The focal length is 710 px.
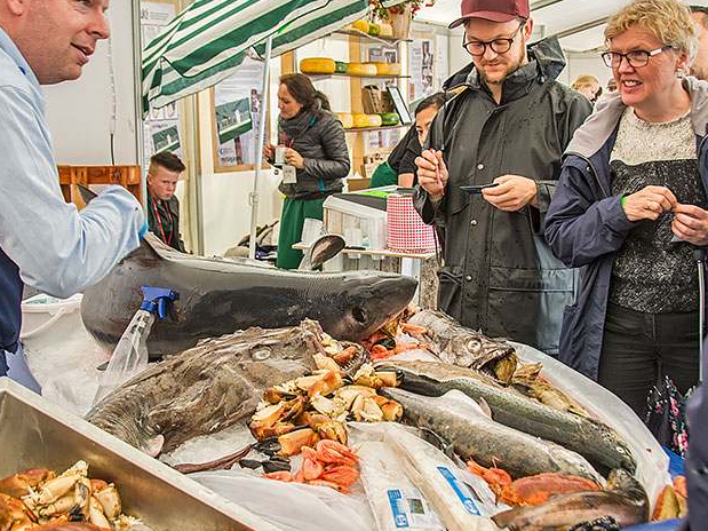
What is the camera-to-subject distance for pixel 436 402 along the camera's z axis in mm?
1773

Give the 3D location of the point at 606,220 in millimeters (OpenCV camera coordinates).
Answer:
(851, -152, 2437)

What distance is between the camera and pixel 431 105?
16.4 ft

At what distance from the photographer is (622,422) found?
188 centimetres

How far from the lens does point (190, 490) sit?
42.1 inches

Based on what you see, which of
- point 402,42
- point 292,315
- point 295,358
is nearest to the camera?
point 295,358

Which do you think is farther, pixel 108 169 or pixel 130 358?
pixel 108 169

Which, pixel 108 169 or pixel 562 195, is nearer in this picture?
pixel 562 195

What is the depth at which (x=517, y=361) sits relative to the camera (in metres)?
2.22

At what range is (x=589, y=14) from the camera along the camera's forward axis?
1193 cm

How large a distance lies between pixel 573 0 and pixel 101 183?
9.45 metres

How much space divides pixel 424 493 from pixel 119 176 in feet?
9.72

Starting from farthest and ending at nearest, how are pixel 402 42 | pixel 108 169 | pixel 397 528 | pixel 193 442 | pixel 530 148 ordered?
pixel 402 42 → pixel 108 169 → pixel 530 148 → pixel 193 442 → pixel 397 528

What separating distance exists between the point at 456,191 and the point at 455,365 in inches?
49.2

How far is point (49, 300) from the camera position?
2969mm

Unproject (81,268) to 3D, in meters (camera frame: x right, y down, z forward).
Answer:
(-0.65, 0.01, 1.67)

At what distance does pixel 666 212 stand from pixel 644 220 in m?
0.07

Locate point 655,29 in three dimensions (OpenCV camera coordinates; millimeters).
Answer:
(1003, -785, 2417)

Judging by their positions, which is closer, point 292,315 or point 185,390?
point 185,390

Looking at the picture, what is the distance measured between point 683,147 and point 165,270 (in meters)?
1.87

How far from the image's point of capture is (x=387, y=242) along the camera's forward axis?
486cm

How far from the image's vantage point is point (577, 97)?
10.1 feet

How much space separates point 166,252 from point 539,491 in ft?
5.81
